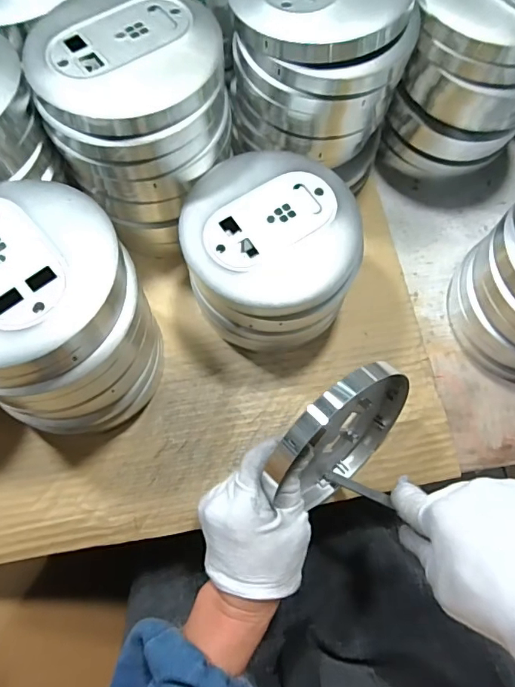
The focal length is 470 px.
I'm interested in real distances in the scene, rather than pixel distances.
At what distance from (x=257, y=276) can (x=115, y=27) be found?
197mm

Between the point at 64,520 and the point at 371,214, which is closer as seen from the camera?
the point at 64,520

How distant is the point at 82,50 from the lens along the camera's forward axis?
0.318 m

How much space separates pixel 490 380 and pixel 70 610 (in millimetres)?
500

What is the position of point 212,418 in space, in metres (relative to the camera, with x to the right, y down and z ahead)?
(-0.040, 0.066, 0.419)

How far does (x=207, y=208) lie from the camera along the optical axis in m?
0.353

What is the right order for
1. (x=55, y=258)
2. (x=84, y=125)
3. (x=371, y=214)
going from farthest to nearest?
(x=371, y=214) > (x=84, y=125) > (x=55, y=258)

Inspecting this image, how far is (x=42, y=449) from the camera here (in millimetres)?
404

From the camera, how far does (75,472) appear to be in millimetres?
401

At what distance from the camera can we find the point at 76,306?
0.280 metres

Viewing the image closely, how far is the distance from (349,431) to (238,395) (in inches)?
4.05

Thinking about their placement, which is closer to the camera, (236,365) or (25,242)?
(25,242)

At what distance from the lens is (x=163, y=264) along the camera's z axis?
0.455 metres

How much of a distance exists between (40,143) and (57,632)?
484 mm

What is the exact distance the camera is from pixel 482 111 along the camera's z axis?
413 millimetres

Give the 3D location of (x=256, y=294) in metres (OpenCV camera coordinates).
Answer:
(-0.001, -0.035, 0.338)

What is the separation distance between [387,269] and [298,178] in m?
0.147

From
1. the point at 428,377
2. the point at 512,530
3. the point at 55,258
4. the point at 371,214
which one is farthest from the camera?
the point at 371,214

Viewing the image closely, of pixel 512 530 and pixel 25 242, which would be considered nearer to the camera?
pixel 512 530

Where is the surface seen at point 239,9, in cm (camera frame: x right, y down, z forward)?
(-1.3, -23.8, 33.7)

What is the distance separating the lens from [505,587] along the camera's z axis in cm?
22.8

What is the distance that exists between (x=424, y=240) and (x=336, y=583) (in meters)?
0.347

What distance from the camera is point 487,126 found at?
428mm
